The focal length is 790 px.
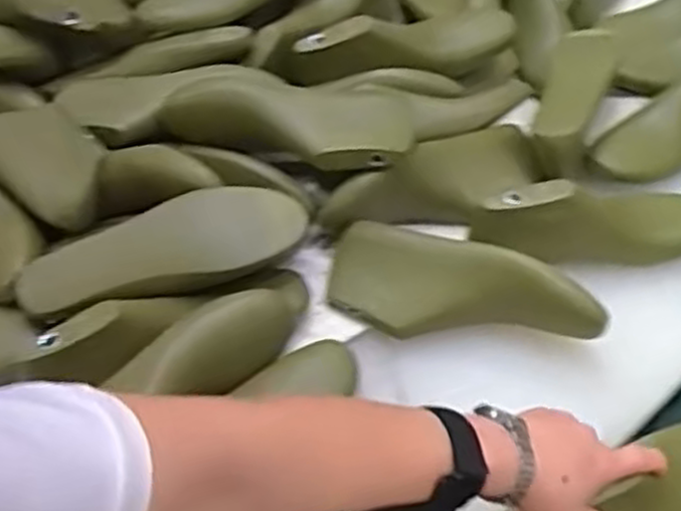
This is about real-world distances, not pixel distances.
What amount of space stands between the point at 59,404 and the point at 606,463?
0.37 meters

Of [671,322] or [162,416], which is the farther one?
[671,322]

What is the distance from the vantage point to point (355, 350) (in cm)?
71.5

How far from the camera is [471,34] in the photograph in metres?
0.91

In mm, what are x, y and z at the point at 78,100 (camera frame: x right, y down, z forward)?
(-272, -162, 835)

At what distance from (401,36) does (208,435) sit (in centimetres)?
61.3

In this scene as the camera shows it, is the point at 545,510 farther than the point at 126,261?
No

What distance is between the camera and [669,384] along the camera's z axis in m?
0.71

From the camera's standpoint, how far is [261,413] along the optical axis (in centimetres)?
40.0

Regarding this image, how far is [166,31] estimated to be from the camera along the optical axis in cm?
89.0

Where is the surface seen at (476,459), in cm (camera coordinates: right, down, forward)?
(8.0, 11.9, 46.3)

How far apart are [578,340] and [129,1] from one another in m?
0.62

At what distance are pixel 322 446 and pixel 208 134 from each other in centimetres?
47.4

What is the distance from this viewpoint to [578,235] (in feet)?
2.51

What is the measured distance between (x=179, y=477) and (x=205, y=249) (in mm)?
360

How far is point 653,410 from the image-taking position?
2.293 ft

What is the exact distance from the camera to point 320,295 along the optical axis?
0.78 m

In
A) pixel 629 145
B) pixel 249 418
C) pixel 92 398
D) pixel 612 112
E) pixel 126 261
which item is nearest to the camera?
pixel 92 398

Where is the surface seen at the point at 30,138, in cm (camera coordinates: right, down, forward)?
(-28.9, -11.0, 75.1)

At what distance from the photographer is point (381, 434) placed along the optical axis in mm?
438

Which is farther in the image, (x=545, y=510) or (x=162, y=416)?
(x=545, y=510)

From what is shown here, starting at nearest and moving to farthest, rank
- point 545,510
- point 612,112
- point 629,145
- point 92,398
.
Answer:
point 92,398 → point 545,510 → point 629,145 → point 612,112

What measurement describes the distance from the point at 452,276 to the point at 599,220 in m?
0.16
